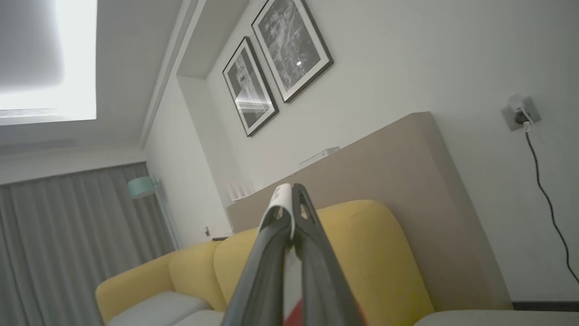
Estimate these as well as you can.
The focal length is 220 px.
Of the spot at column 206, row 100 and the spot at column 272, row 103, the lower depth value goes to the spot at column 272, row 103.
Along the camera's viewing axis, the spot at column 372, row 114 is 1.09 meters out.
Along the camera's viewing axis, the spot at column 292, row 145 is 1.51 meters out.
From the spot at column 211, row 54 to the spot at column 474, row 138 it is 1.93 meters.
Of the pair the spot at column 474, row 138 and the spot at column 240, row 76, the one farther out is the spot at column 240, row 76.
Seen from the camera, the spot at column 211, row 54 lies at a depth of 1.86 meters.
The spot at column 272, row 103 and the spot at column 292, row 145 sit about 0.32 meters from each other.
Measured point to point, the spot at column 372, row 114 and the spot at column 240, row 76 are 1.07 meters apart.
